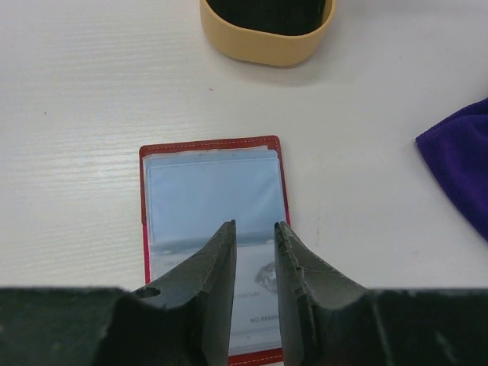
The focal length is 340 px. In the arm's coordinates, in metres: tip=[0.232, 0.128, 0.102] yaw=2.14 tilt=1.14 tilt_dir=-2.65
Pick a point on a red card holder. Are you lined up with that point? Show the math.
Red card holder: at (246, 360)
Spot straight below the gripper: (234, 245)
Gap right in the picture ≈ 0.008 m
Gap up in the picture ≈ -0.074 m
Picture right, in the arm's axes = (cos(yaw), sin(yaw)) = (cos(2.14), sin(2.14)) = (-0.539, 0.842)
Picture up, in the arm's axes = (-sin(yaw), cos(yaw)) = (-0.842, -0.539)
Move = gap right * picture right + gap up * picture up = 0.008 * (-0.539, 0.842) + (-0.074) * (-0.842, -0.539) = (0.058, 0.047) m
Goal = tip + move = (0.232, 0.128) + (0.058, 0.047) = (0.290, 0.175) m
Distance to move = sqrt(0.058^2 + 0.047^2) = 0.075 m
Lined up (within 0.02 m)? 0.075 >= 0.02, so no
